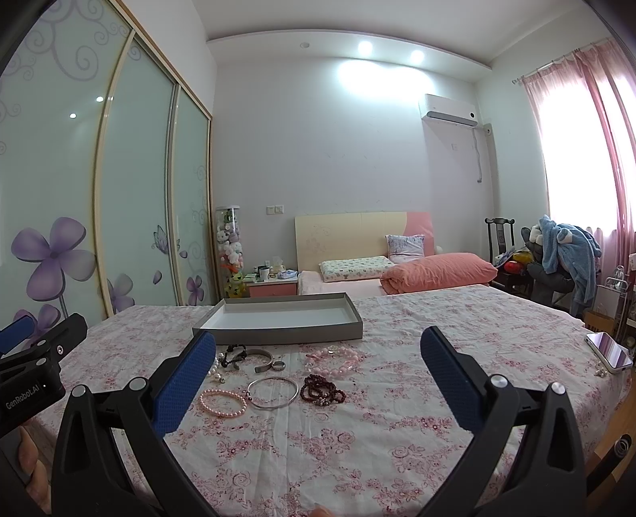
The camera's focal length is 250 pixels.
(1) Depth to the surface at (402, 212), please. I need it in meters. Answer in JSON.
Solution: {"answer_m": 2.52}
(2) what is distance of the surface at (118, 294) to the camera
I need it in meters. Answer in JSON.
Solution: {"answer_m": 0.95}
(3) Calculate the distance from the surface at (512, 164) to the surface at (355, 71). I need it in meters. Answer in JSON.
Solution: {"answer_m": 2.24}
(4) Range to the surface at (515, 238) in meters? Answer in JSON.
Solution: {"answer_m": 2.30}
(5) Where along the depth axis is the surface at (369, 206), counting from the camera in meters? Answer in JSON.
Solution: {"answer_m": 2.54}
